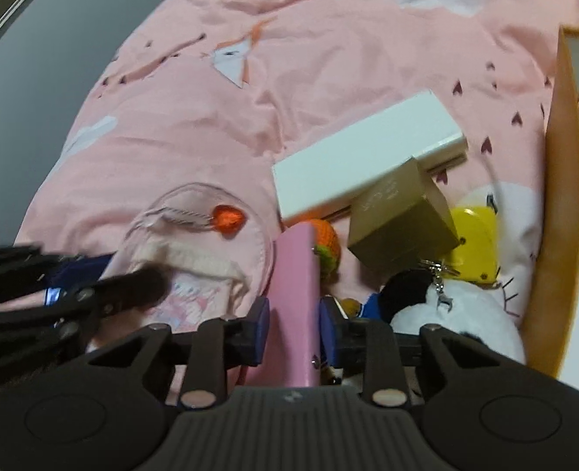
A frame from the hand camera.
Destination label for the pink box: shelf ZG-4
Query: how far between the white flat box located at (361, 165) and the gold box located at (400, 222)
Reply in plain English.
Result: Measured in 3D, the distance from the white flat box located at (361, 165) to the gold box located at (400, 222) is 0.073 m.
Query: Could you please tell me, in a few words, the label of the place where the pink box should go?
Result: Shelf ZG-4
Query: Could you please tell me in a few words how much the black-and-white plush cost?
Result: Sorry, the photo can't show its price.
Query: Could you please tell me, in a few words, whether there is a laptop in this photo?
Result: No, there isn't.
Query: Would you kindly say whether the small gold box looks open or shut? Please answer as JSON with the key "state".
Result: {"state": "shut"}
